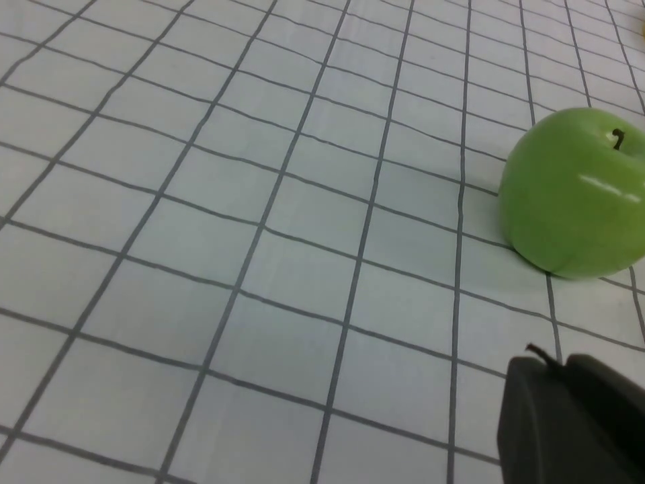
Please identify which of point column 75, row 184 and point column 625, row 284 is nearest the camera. point column 75, row 184
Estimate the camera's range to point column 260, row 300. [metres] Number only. 0.255
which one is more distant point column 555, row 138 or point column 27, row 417 point column 555, row 138
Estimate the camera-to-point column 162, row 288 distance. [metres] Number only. 0.246
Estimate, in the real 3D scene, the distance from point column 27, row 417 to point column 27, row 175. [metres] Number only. 0.115
